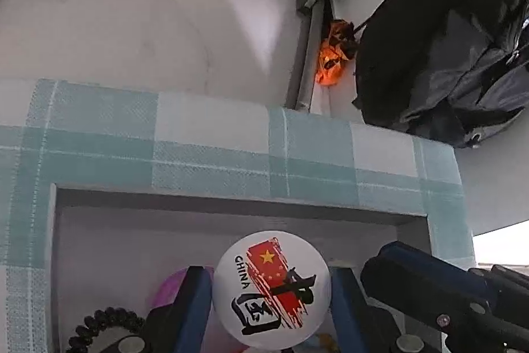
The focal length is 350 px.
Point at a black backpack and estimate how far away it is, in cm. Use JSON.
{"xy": [464, 43], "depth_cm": 34.4}
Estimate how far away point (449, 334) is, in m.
0.11
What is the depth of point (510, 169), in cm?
42.0
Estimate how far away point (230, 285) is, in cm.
11.9
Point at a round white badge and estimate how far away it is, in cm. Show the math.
Pixel: (270, 283)
Endpoints: (271, 231), (271, 349)
Size in the image = 349 − 231 = 118 px
Actual size ≈ 4.1 cm
Depth = focal length × actual size / size in the image = 350 × 4.1 / 118 = 12.2 cm
